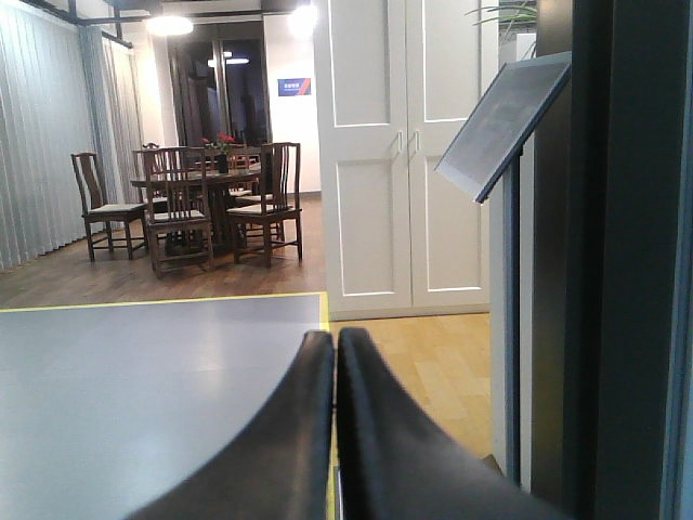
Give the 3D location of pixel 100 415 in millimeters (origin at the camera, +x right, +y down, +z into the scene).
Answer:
(-893, 670, 2085)

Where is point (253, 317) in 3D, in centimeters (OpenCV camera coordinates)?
(-42.6, 41.8, 292.2)

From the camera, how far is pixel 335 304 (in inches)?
108.87

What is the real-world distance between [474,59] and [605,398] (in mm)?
2457

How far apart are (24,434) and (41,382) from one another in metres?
0.463

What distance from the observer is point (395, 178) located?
8.642 ft

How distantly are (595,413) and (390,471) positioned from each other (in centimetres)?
30.7

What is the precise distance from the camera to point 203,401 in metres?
2.110

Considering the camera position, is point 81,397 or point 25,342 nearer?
point 81,397

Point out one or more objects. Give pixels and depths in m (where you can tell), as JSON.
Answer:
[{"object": "table", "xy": [222, 180]}, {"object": "pole", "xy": [512, 325], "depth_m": 0.849}, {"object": "tall dark grey panel", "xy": [632, 260], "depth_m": 0.284}]

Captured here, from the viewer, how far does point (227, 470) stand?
0.067 m

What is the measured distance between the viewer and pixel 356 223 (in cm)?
268.9

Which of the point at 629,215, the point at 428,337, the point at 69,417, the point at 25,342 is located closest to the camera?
the point at 629,215

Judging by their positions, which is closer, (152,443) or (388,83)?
(152,443)

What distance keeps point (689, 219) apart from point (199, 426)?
6.294 ft

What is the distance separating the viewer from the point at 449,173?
813 millimetres

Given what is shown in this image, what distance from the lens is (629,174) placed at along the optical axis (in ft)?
0.922

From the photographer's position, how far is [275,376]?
2246 millimetres
